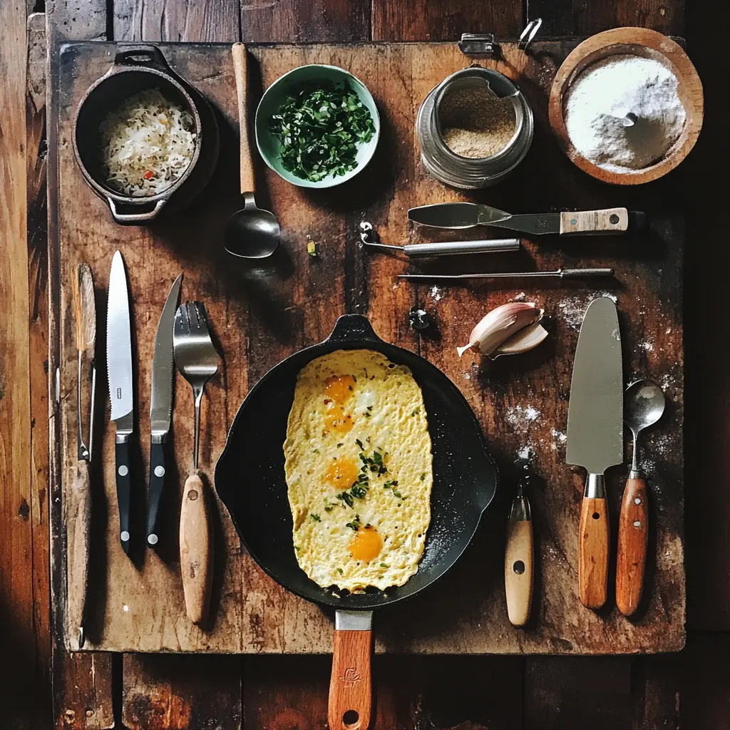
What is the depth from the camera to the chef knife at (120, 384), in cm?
59.5
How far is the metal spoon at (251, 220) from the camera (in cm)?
59.4
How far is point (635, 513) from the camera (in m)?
0.59
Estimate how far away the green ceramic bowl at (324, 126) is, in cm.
58.9
